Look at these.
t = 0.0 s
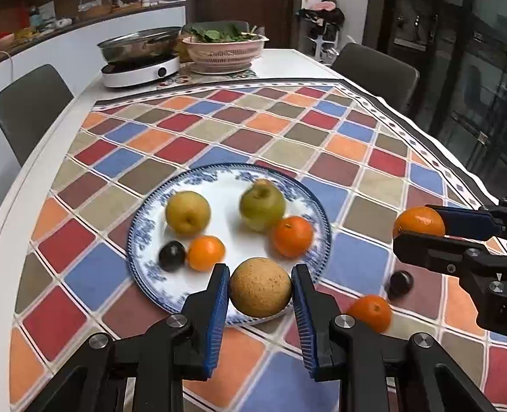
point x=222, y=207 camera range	31.3 cm
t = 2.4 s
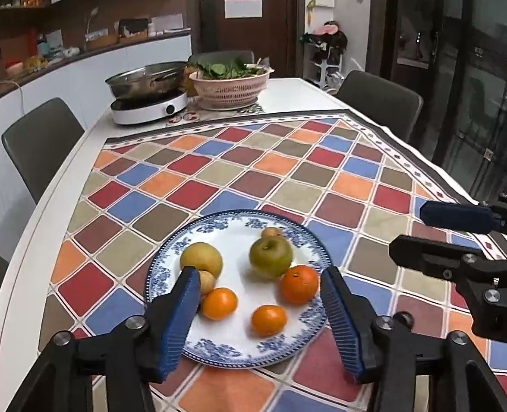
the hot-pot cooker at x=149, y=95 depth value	66.8 cm
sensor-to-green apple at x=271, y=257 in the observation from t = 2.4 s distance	27.5 cm
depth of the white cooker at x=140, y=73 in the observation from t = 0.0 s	60.7 cm
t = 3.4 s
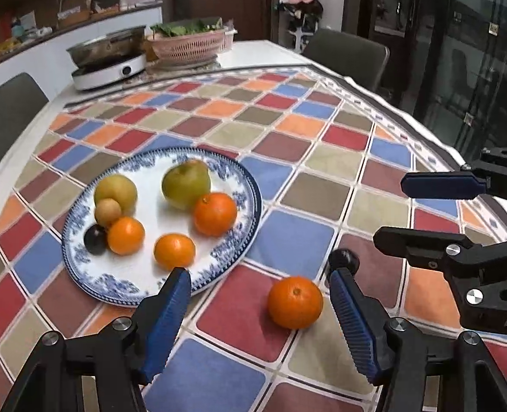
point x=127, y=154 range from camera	35.6 cm
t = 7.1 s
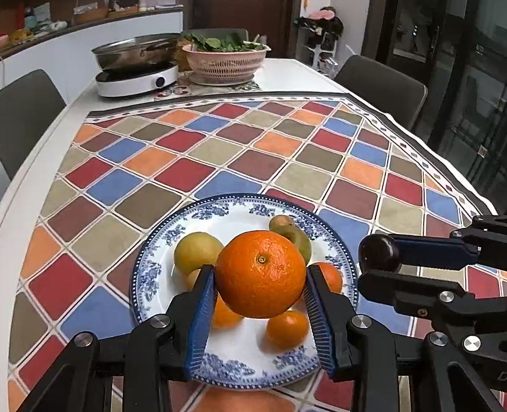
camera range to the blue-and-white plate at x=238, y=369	17.7 cm
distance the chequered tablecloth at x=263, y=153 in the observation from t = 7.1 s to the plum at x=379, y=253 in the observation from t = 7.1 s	32.1 cm
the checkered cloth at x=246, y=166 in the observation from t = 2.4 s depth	49.9 cm
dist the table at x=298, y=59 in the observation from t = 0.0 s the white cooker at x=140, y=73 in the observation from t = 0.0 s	58.8 cm
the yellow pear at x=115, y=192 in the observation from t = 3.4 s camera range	23.6 cm
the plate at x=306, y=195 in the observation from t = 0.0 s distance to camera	31.4 cm
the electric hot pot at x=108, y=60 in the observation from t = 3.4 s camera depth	58.9 cm
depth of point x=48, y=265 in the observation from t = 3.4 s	21.5 cm
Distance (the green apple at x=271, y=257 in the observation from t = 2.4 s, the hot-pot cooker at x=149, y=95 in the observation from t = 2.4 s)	62.3 cm
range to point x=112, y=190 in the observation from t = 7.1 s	33.9 cm
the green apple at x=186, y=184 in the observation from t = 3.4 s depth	24.1 cm
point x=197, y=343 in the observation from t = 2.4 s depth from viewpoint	22.9 cm
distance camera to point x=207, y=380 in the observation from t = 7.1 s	16.6 cm
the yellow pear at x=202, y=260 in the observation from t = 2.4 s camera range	27.2 cm
